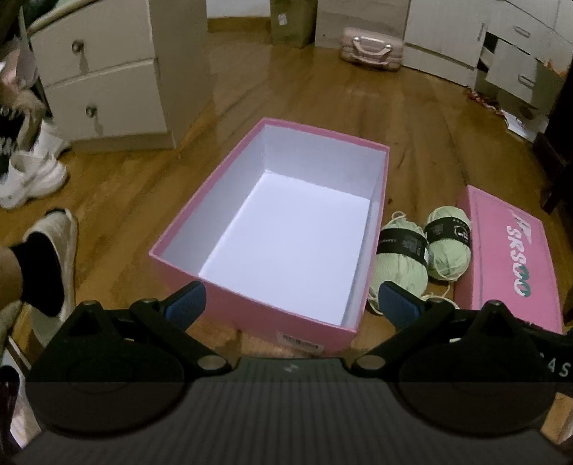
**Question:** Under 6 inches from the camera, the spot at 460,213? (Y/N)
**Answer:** N.

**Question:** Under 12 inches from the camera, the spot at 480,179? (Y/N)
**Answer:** N.

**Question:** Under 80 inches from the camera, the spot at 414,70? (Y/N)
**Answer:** Y.

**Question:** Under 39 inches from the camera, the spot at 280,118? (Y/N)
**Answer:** Y.

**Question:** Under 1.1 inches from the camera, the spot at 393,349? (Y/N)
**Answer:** N.

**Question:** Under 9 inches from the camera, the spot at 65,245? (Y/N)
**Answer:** N.

